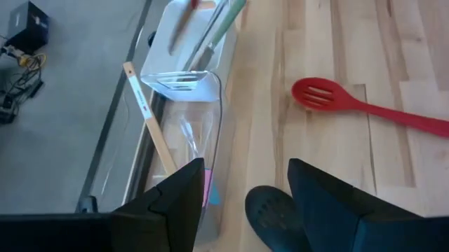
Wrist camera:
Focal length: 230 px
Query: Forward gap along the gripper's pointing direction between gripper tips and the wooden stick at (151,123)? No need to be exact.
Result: 0.23 m
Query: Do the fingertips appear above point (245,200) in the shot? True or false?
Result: True
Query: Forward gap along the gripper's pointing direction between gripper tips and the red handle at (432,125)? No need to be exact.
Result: 0.18 m
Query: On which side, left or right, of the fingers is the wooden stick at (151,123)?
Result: Left
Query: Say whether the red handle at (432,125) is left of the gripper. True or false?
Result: False
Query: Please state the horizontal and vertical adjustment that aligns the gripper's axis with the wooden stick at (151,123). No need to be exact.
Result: Left: 0.13 m; down: 0.06 m
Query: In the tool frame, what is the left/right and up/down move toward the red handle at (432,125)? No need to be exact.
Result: Right: 0.25 m; down: 0.04 m
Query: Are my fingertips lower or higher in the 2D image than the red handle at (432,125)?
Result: Lower
